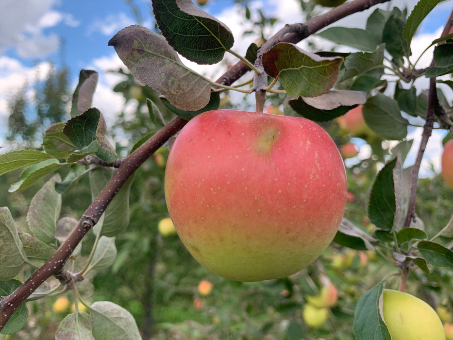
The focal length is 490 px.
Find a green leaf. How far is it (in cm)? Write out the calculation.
Location: (160, 67)
Endpoints: (118, 32), (206, 104)
Span in pixels = sqrt((206 - 118)^2 + (104 - 32)^2) = 114 px
Real span ≈ 4.9 cm
Distance = focal length * real span / span in pixels = 490 * 4.9 / 114 = 21.1 cm
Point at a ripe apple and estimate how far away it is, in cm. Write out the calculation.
Location: (255, 193)
Endpoints: (166, 168), (341, 216)
Span in pixels = sqrt((341 - 166)^2 + (216 - 168)^2) = 181 px
Real span ≈ 8.0 cm
Distance = focal length * real span / span in pixels = 490 * 8.0 / 181 = 21.7 cm
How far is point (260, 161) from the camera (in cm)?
21.0
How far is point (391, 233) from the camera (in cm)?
28.2
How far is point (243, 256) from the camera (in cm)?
21.7
